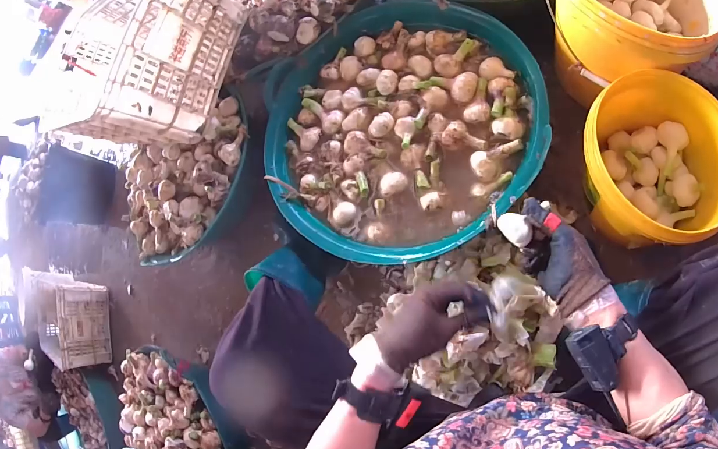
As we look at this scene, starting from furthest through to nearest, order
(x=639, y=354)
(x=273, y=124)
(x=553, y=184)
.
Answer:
(x=273, y=124) > (x=553, y=184) > (x=639, y=354)

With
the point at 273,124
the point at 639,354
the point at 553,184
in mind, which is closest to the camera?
the point at 639,354

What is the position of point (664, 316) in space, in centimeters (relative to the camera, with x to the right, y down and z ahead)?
(33.9, 9.7, 28.4)

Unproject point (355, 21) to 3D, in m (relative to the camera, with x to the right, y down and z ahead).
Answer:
(-0.028, -0.442, 0.696)

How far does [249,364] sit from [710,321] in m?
0.567

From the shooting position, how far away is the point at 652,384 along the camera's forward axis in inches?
9.19

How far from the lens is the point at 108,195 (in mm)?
1381

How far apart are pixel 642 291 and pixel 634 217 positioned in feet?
0.339

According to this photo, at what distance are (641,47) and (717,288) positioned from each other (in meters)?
0.338

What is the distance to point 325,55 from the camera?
731 mm

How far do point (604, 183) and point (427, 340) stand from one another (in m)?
0.314

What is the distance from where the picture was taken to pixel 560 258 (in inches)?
13.04

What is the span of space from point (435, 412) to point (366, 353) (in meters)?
0.138

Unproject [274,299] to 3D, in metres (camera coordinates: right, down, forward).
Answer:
(-0.135, 0.113, 0.544)

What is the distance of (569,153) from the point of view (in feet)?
2.114

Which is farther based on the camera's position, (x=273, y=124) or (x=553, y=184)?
(x=273, y=124)

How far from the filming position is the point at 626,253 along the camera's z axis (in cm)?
58.0

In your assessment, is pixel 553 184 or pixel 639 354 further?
pixel 553 184

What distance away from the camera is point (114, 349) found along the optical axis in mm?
1276

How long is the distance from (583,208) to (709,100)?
339mm

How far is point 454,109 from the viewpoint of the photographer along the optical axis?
2.082ft

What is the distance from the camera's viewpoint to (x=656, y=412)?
222mm
